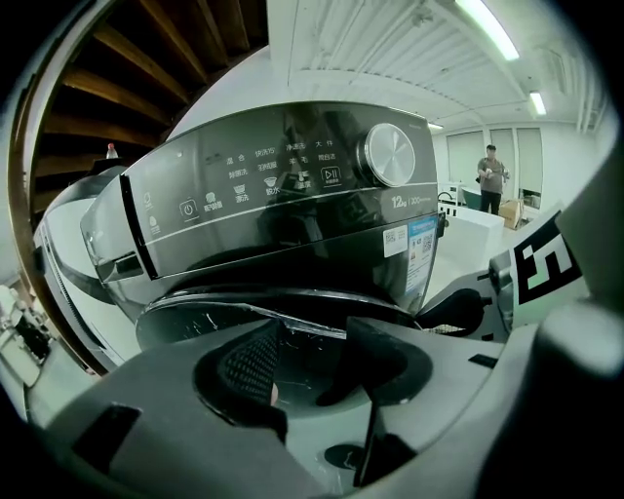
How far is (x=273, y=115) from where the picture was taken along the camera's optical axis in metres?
0.109

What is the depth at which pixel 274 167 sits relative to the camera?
0.404 feet

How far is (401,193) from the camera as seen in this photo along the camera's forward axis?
0.517 ft

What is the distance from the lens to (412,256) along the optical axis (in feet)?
0.626

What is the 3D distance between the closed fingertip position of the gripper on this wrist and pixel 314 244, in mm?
70

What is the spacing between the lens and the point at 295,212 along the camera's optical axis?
5.46 inches

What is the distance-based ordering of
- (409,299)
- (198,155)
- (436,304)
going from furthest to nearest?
(409,299), (436,304), (198,155)

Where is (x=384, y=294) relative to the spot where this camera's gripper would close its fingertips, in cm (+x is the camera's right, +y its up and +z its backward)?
(9.8, -1.7, -8.8)

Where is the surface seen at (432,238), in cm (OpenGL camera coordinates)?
(18.7, 1.4, -19.3)

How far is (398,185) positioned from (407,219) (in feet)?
0.174

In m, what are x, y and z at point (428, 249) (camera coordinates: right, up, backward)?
(0.182, -0.003, -0.197)

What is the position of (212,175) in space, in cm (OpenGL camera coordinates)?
(-9.3, 6.6, -11.4)

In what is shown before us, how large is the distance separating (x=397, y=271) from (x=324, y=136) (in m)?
0.190

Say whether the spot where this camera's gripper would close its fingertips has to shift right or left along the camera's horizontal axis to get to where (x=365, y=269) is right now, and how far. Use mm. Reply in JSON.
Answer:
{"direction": "right", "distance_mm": 57}

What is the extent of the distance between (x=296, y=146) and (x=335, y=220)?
0.268ft

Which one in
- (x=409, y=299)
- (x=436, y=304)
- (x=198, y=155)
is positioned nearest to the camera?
(x=198, y=155)

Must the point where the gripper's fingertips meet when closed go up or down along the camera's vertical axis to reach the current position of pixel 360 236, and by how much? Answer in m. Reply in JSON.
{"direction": "up", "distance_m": 0.066}

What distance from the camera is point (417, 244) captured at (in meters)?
0.187

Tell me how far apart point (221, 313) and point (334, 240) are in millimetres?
129

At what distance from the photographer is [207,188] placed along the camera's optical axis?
11.6cm

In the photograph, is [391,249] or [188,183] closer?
[188,183]

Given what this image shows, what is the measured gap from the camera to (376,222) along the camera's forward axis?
0.525 ft

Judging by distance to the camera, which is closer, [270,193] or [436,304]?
[270,193]

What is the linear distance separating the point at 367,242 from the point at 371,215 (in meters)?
0.030

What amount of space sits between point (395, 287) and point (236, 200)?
0.233 metres

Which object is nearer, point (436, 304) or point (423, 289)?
point (436, 304)

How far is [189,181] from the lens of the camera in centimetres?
11.0
